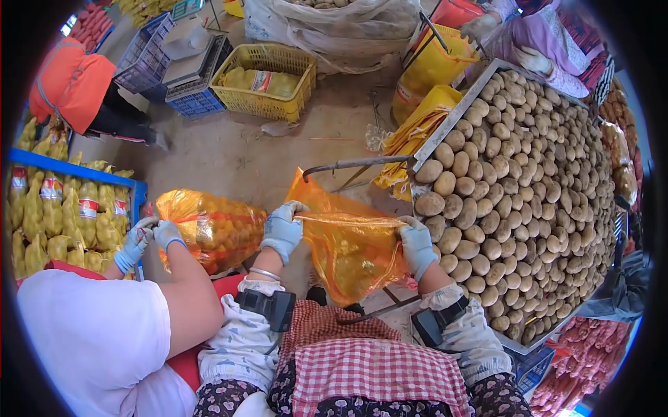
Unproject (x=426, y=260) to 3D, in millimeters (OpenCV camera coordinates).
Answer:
(162, 79, 330)

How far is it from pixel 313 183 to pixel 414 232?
0.880 feet

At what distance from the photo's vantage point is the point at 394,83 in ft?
3.95

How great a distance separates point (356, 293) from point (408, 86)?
89.4cm

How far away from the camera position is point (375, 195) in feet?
3.87

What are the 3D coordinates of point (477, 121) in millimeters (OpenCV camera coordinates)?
(364, -229, 400)

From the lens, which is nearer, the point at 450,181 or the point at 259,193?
the point at 450,181

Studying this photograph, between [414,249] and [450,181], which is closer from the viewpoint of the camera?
[414,249]

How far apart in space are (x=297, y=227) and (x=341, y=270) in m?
0.16

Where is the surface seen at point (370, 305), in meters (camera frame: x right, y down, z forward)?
(0.220, 0.500, 1.087)

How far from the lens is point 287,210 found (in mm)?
386

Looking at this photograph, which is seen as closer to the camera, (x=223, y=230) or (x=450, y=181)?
(x=450, y=181)

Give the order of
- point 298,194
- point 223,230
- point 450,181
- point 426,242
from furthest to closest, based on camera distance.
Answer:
point 223,230
point 298,194
point 450,181
point 426,242

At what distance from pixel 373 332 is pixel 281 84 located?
48.75 inches

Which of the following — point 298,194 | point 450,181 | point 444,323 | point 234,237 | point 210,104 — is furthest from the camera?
point 210,104

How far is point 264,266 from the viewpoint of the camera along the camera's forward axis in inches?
14.04

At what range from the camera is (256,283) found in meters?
0.32

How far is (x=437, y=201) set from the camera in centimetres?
39.1

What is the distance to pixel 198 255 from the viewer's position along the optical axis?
20.35 inches

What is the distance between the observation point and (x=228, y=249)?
645 mm

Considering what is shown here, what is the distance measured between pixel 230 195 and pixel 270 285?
931 millimetres

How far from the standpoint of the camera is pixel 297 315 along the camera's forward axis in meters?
0.64

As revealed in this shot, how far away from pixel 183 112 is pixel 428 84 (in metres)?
1.45
